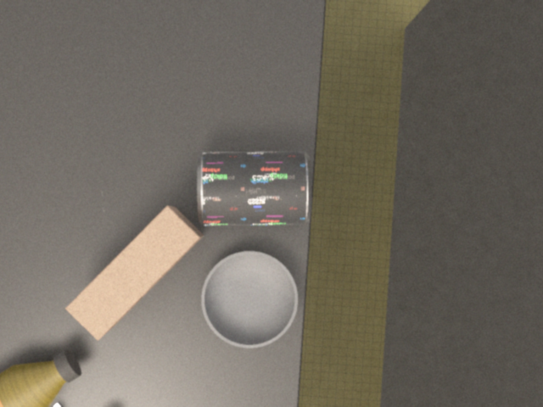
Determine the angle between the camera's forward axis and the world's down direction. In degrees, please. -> 3
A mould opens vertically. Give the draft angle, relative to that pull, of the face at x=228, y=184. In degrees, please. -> 86
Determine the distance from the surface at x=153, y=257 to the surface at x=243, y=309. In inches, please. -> 5.3
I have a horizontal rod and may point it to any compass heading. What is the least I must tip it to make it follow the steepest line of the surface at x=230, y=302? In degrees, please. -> 0
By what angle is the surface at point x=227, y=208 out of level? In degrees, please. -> 33
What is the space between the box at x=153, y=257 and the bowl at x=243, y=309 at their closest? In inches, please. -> 1.2
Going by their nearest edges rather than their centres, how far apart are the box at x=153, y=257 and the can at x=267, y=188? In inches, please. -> 0.3
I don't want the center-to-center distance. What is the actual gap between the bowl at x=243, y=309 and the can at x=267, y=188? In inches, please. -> 1.1
